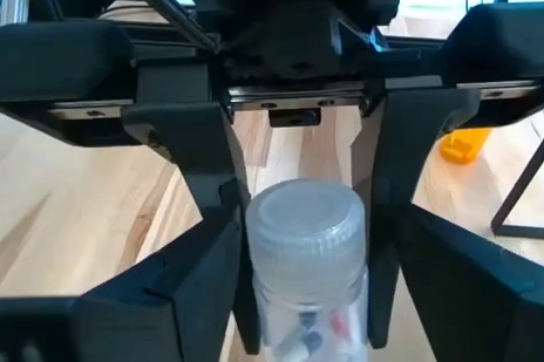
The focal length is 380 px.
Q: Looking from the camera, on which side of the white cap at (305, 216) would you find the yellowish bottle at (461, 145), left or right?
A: right
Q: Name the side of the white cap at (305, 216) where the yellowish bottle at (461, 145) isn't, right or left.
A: left
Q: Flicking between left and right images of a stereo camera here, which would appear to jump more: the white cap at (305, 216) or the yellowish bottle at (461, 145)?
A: the white cap
